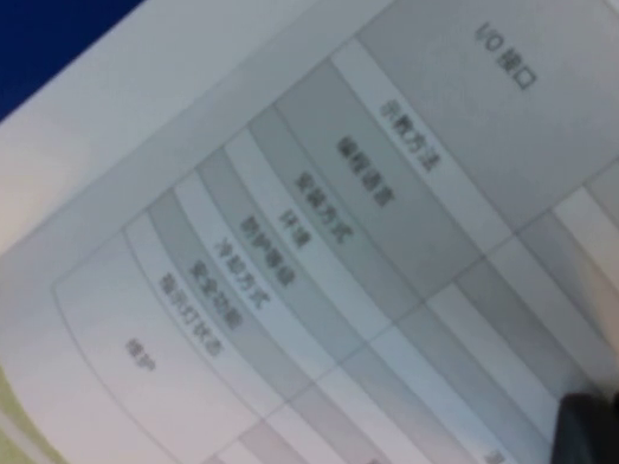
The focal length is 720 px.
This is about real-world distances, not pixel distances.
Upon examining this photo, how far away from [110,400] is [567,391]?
0.080m

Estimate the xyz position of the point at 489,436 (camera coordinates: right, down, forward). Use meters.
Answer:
(0.030, 0.034, 0.120)

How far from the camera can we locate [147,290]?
5.15 inches

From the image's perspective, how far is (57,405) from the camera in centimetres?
13.5

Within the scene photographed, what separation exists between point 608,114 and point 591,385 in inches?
1.75

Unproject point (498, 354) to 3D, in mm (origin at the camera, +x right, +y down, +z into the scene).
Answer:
(32, 21, 120)

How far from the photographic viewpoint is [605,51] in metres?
0.117

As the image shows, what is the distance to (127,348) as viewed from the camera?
0.431 feet

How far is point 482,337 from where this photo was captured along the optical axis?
120 millimetres

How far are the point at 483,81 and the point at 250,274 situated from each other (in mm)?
52

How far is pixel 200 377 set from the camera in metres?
0.128

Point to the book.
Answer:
(362, 194)

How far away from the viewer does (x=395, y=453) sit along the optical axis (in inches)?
4.81

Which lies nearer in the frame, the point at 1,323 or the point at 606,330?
the point at 606,330

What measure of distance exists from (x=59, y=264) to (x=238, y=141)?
0.136 feet

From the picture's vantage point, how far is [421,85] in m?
0.122
